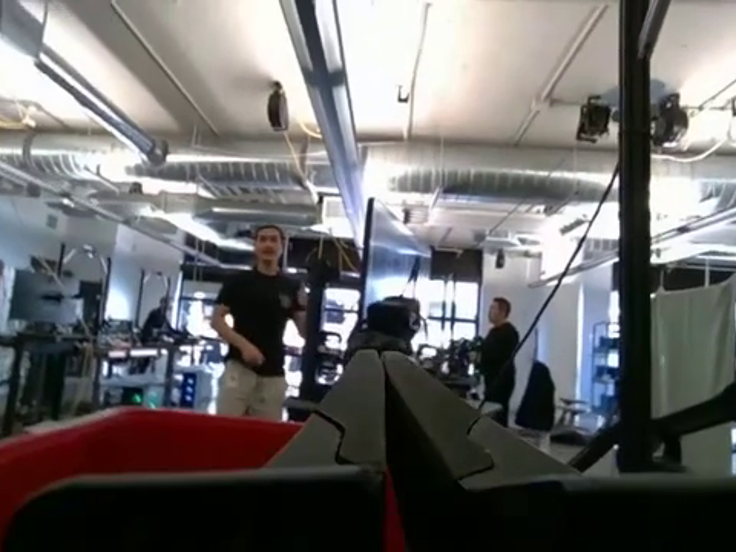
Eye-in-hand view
What's the camera depth reading for the spot at x=667, y=338? (in metres)
=> 3.77 m
Which is further into the scene, the spot at x=347, y=457 or the spot at x=132, y=262?
=> the spot at x=132, y=262
Estimate how far from the lens the spot at x=400, y=32 is. (in metres)
=> 3.20 m
the spot at x=468, y=229 further than 3 m from cam
Yes or no?
=> yes
What's the 3D distance the spot at x=347, y=457 to the spot at x=132, y=262? (in metres)
=> 6.26 m
What's the distance from my viewpoint to the spot at x=19, y=496? (in metres)
=> 0.41 m
Tell me how far it is between the spot at x=19, y=496 and the spot at x=468, y=229. (in metres)
=> 5.76 m
